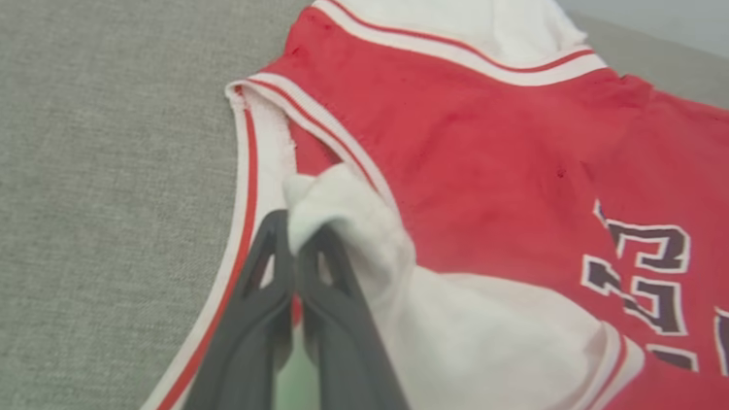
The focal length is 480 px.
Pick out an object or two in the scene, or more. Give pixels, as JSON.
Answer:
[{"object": "white sleeve", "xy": [361, 243]}]

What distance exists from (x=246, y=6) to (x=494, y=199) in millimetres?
166

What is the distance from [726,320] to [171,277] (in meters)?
0.231

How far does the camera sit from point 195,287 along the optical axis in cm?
15.7

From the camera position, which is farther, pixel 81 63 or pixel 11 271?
pixel 81 63

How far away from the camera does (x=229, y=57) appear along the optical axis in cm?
22.3

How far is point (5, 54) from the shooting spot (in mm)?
186

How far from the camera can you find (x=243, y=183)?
0.600 ft

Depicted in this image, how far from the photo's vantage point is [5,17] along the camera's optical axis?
19.8 centimetres

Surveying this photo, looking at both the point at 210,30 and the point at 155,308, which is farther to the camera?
the point at 210,30

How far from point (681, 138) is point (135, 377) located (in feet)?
0.994

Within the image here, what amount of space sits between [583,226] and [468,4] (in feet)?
0.483

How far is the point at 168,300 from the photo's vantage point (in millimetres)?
152

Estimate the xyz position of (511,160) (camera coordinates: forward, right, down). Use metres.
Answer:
(0.221, 0.066, -0.021)

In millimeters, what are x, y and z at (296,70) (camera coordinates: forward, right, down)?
(221, -32, -64)

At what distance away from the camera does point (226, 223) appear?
0.173m

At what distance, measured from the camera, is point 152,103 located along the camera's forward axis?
0.194 meters

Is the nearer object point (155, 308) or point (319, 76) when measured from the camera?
point (155, 308)
